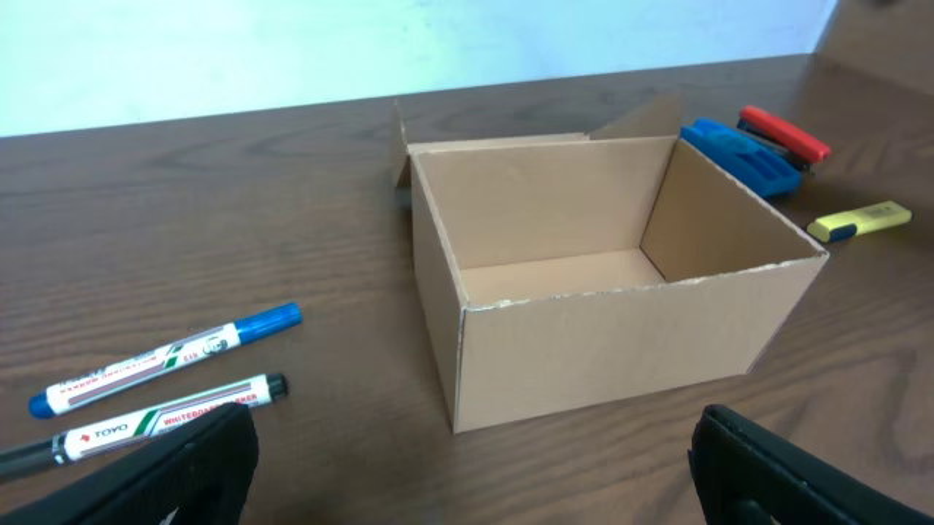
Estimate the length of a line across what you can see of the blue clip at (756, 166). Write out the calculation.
Actual span ≈ 12.3 cm
Edges: (694, 123), (791, 191)
Apparent span = √((791 - 694)² + (191 - 123)²) = 118 px
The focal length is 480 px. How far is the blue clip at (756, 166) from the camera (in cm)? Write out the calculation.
Distance from the camera = focal length × actual span / apparent span = 480 × 12.3 / 118 = 50.0 cm
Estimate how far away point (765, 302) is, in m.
0.243
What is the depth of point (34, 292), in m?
0.315
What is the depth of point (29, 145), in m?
0.462
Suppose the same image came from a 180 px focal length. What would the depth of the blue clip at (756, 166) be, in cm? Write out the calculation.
Distance from the camera = focal length × actual span / apparent span = 180 × 12.3 / 118 = 18.8 cm
